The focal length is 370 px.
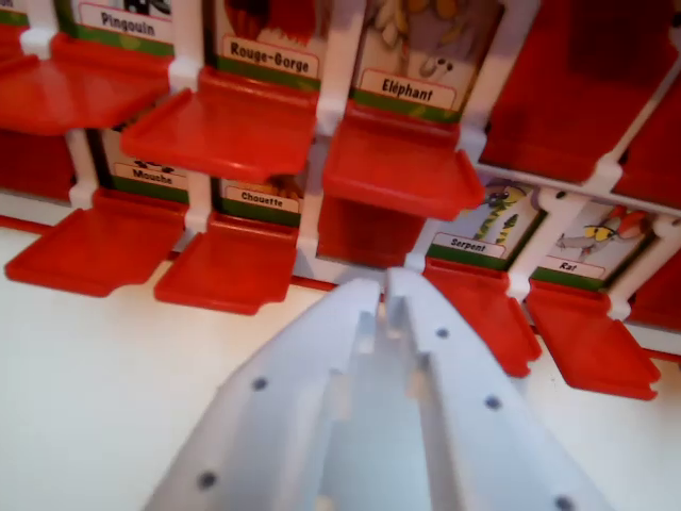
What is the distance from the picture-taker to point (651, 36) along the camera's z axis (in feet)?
0.215

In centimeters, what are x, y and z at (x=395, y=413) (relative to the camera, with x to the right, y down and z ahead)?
(1.7, 5.7, 12.4)

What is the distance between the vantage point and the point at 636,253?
4.19 inches

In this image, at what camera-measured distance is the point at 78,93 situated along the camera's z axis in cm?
6.5

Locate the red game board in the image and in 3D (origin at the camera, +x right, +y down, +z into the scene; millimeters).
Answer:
(592, 108), at (50, -28, 75)

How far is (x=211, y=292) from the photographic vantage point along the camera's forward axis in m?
0.081

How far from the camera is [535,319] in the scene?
0.103m

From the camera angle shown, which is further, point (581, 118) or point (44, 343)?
point (44, 343)

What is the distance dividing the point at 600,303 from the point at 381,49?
0.095 metres

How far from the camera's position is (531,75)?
72 mm

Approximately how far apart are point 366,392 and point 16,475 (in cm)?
11.3

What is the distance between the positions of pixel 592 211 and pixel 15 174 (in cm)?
15.6

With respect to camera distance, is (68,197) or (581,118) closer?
(581,118)

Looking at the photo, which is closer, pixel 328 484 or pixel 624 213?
pixel 624 213

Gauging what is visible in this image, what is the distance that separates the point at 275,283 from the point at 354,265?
1.15 inches

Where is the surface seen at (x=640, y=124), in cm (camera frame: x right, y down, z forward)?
(6.2, -2.6, 7.7)

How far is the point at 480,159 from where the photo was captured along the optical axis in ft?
0.274

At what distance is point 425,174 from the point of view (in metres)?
0.065
